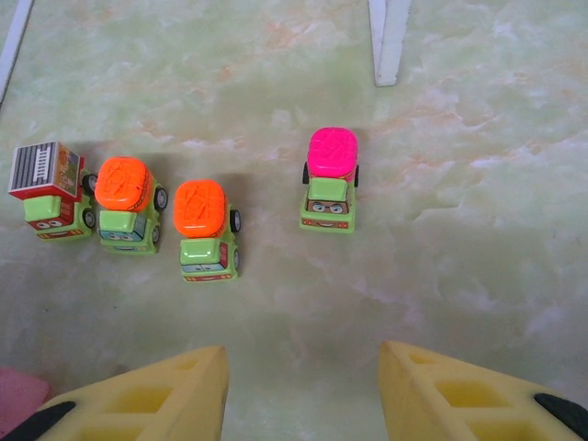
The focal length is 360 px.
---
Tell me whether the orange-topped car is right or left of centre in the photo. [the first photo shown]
Left.
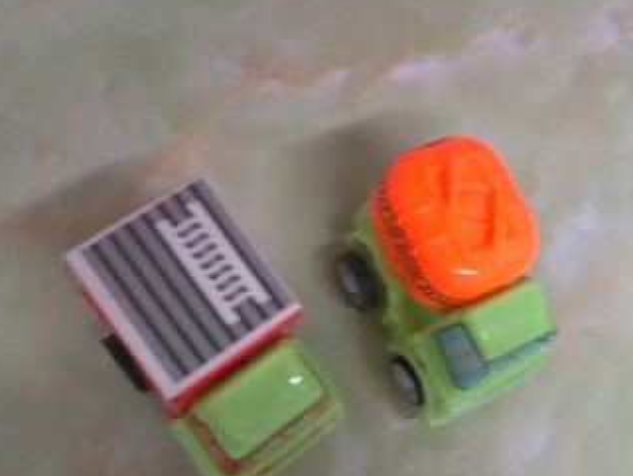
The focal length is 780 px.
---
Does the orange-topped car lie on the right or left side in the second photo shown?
Right.
